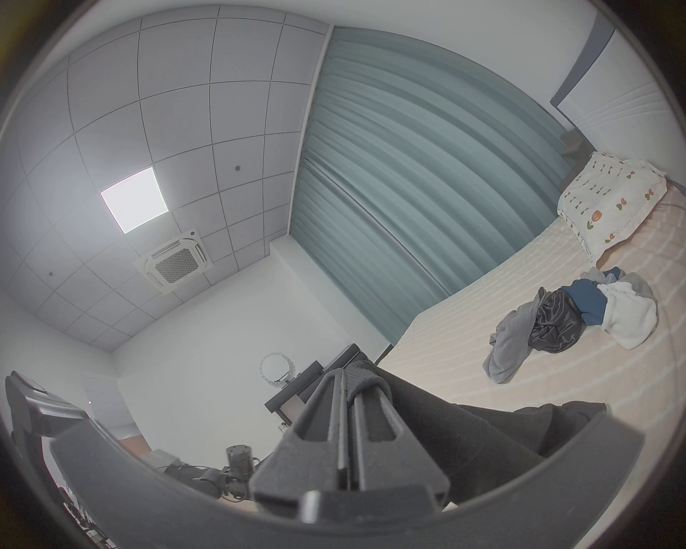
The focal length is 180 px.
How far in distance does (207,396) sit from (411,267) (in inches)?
136.45

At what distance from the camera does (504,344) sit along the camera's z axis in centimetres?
41.4

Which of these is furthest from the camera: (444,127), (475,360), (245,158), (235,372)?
(235,372)

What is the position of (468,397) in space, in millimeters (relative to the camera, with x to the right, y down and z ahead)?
(408, 395, 460)

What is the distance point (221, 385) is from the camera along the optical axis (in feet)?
7.550

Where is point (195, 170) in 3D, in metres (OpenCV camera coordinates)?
(-1.494, -1.066, 1.415)

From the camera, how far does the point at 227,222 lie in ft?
7.462

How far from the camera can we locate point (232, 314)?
2.869 metres

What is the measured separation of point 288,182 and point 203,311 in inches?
101.61

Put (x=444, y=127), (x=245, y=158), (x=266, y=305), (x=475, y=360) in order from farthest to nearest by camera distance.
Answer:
(x=266, y=305) → (x=245, y=158) → (x=444, y=127) → (x=475, y=360)

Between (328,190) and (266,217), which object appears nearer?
(328,190)

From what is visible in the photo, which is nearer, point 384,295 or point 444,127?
point 444,127

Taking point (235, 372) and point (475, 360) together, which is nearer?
point (475, 360)

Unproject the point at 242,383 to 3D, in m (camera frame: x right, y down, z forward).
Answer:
(-1.559, 1.695, 2.424)

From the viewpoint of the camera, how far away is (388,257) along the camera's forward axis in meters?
2.116

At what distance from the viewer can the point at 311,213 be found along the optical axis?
275.4 cm

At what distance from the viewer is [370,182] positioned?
1788mm

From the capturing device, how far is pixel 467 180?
115.8cm

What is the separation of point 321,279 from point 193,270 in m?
2.116

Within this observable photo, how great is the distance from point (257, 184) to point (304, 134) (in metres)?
0.900

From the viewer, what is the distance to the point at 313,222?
9.269 ft

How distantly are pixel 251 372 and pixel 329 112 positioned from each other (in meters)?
3.688

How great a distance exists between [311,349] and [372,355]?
1030 mm
